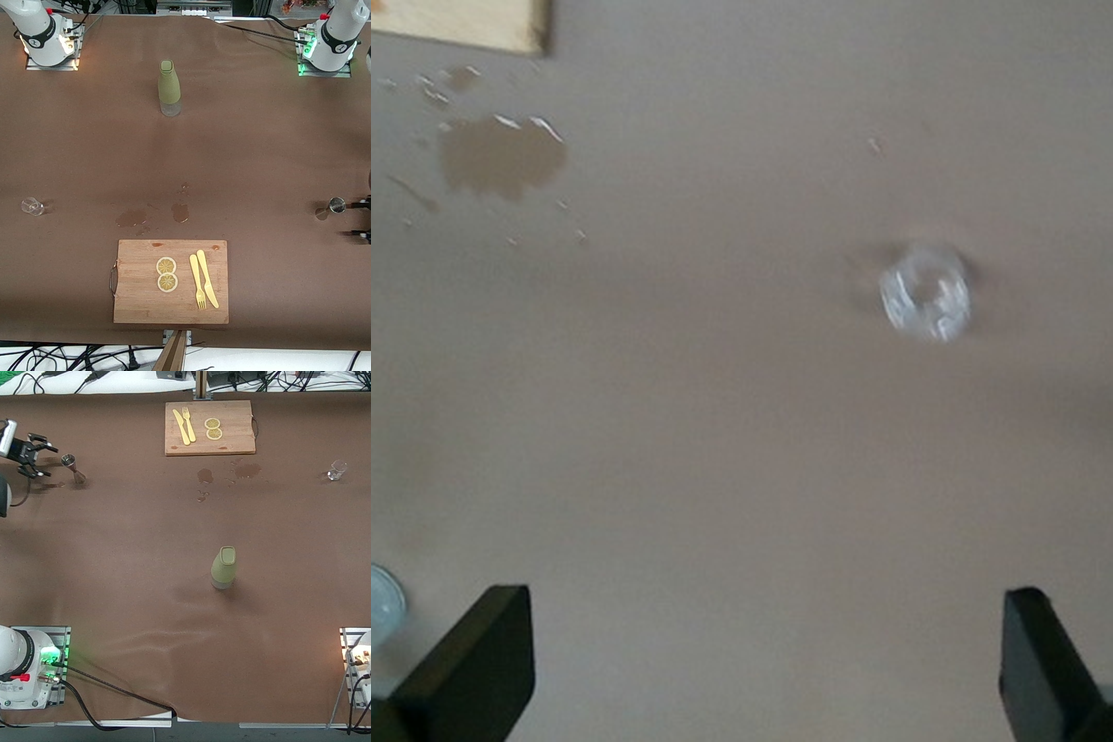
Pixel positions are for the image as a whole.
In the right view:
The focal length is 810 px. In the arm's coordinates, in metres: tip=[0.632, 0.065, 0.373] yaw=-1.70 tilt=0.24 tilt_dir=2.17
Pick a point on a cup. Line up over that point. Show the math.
Cup: at (929, 291)
Where the gripper would land: (910, 250)
Error right in the picture ≈ 0.013 m
Error up in the picture ≈ -0.027 m
Picture right, in the arm's axes = (cos(yaw), sin(yaw)) = (cos(-1.70), sin(-1.70)) = (-0.129, -0.992)
Picture up, in the arm's axes = (-sin(yaw), cos(yaw)) = (0.992, -0.129)
Move = error right × picture right + error up × picture up = 0.013 × (-0.129, -0.992) + (-0.027) × (0.992, -0.129) = (-0.028, -0.009) m
Goal = tip + move = (0.632, 0.065) + (-0.028, -0.009) = (0.604, 0.056) m
Length of the move = √((-0.028)² + (-0.009)²) = 0.029 m
Lined up already (within 0.02 m)? 0.029 ≥ 0.02, so no
